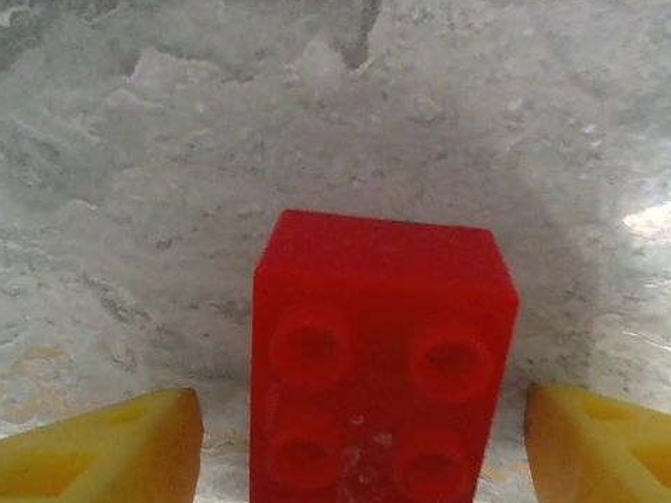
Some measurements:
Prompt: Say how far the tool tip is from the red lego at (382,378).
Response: around 1.1 inches

